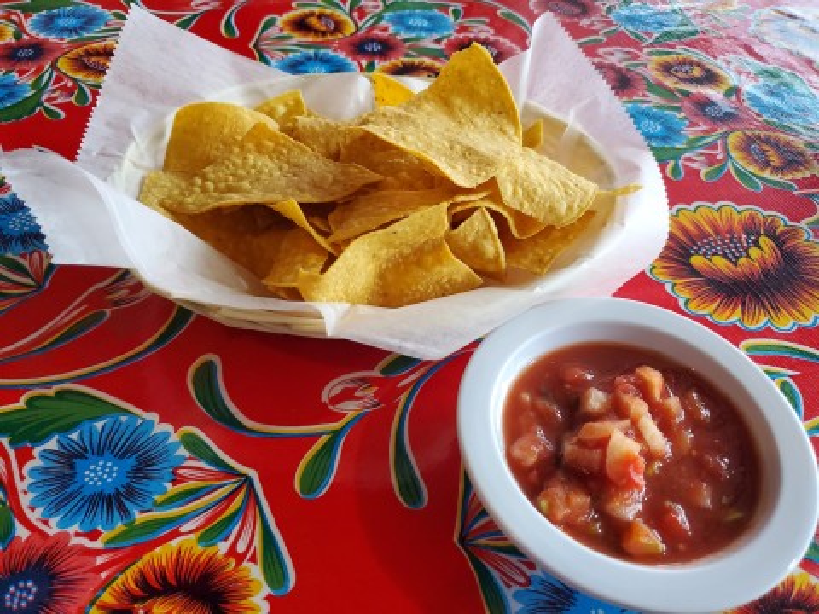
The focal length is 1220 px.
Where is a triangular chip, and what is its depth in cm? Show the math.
Position in the image: (258, 176)
Edges: (144, 188), (377, 174)
Size in the image = √((377 - 144)² + (188 - 174)²) = 233 px
Actual size ≈ 9.2 cm
Distance = focal length × actual size / size in the image = 1220 × 9.2 / 233 = 48.2 cm
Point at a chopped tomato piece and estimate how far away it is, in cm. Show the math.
Position in the image: (625, 461)
Edges: (615, 430), (632, 486)
Size in the image = √((632 - 615)² + (486 - 430)²) = 59 px
Actual size ≈ 1.7 cm
Distance = focal length × actual size / size in the image = 1220 × 1.7 / 59 = 35.2 cm
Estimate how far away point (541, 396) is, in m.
0.393
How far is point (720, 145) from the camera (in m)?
0.571
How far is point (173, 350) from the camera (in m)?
0.443
